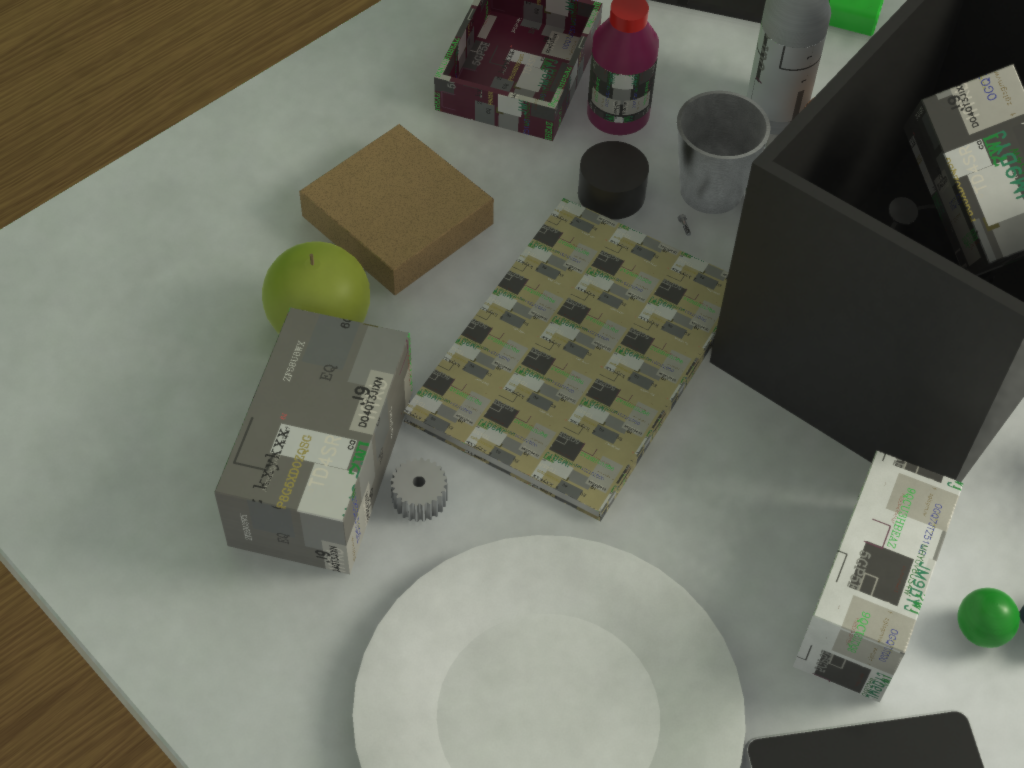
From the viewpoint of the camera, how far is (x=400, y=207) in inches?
49.26

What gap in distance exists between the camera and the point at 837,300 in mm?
1069

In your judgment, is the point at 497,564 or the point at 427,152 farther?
the point at 427,152

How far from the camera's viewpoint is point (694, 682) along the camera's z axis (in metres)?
1.053

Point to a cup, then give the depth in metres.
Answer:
(719, 135), 1.297 metres

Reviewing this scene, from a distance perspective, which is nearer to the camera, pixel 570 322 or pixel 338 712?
pixel 338 712

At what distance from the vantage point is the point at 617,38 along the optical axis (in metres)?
1.270

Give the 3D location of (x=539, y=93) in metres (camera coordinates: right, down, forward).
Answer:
(0.023, -0.245, 1.364)

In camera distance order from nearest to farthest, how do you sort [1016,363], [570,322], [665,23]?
[1016,363] → [570,322] → [665,23]

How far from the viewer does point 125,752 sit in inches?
65.48

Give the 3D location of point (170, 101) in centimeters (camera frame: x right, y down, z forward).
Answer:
(-46.2, -38.2, 218.7)

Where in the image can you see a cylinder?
(613, 179)

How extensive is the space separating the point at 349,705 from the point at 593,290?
37.4 cm

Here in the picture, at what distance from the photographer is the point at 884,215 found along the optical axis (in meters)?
1.296

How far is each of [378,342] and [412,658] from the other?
22.1 cm

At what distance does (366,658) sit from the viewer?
1051 mm

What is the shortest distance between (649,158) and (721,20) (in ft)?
0.590

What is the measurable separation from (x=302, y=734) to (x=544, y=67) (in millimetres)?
624

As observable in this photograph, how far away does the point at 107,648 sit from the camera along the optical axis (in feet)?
3.508
